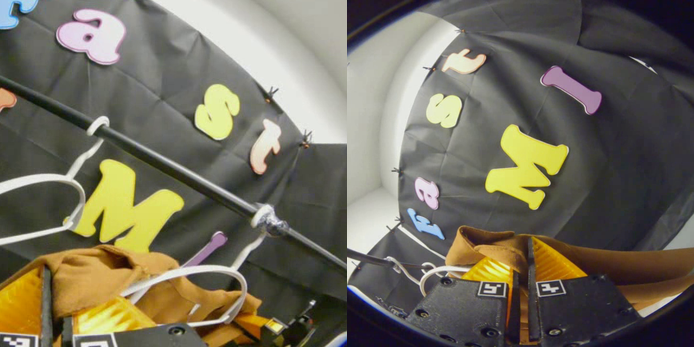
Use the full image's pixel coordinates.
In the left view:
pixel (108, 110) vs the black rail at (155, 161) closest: the black rail at (155, 161)
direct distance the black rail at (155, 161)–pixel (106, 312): 21 cm
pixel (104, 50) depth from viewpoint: 70 cm
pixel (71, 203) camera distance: 67 cm
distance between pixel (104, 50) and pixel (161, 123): 32 cm
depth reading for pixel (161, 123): 81 cm
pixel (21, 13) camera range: 55 cm
